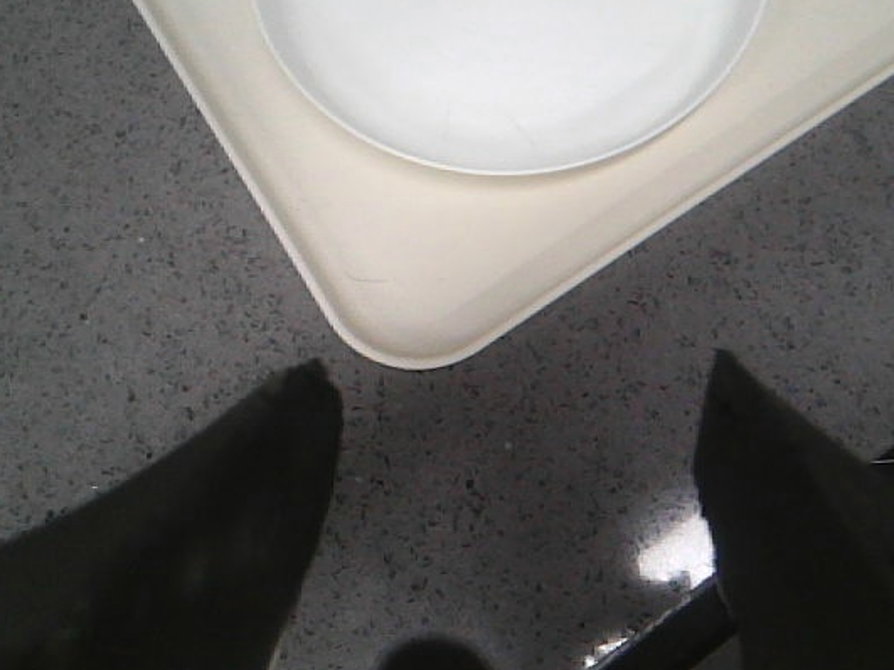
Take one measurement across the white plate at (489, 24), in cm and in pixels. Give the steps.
Actual size ≈ 17.4 cm
Edge pixels: (261, 24), (755, 24)
Size in pixels = 755 - 261 = 494 px
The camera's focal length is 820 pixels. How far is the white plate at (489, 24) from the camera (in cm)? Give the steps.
Distance from the camera = focal length * actual size / size in pixels = 820 * 17.4 / 494 = 28.9 cm
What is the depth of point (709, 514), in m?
0.115
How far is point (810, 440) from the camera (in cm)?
9.3
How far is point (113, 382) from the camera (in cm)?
26.9
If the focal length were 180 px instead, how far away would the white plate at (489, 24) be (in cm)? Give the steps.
Distance from the camera = focal length * actual size / size in pixels = 180 * 17.4 / 494 = 6.3 cm
